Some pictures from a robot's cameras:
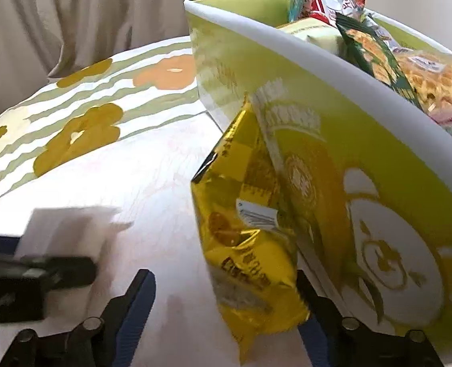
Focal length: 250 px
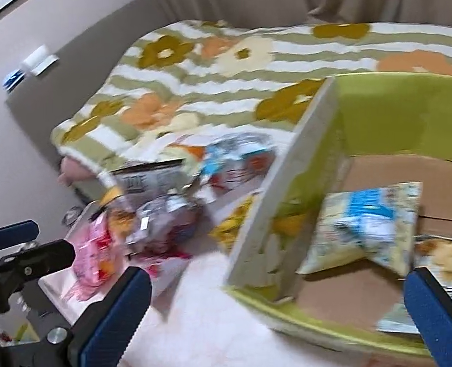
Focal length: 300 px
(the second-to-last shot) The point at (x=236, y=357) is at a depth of 11.2cm.
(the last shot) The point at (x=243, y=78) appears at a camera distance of 105.5cm.
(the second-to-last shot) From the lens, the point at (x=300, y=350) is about 11.3cm away.
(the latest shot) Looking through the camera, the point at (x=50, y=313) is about 70.8cm away.
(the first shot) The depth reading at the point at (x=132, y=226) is 17.0cm.
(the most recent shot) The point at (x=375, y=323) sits 23.7cm from the camera.
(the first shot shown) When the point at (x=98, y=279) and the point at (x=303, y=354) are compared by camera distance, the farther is the point at (x=98, y=279).
